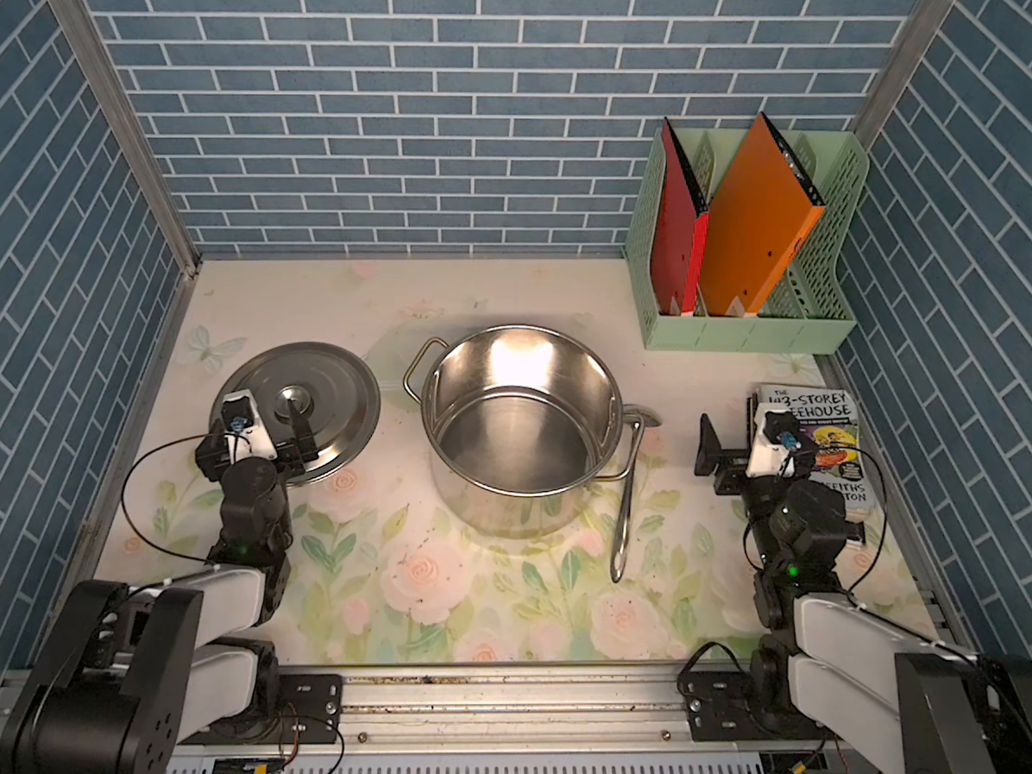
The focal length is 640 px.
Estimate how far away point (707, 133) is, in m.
1.048
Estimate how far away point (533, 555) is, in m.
0.872
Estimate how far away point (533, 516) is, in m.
0.868
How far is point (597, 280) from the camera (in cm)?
121.9
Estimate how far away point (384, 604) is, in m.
0.829
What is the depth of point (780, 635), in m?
0.667
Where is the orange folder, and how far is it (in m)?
(758, 217), 1.010 m
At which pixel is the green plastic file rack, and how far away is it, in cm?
(808, 308), 115.2 cm
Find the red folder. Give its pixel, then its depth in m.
(676, 287), 1.028 m
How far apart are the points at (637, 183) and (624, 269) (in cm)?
17.6
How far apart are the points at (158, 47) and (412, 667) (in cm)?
93.0
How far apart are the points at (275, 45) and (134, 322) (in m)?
0.518
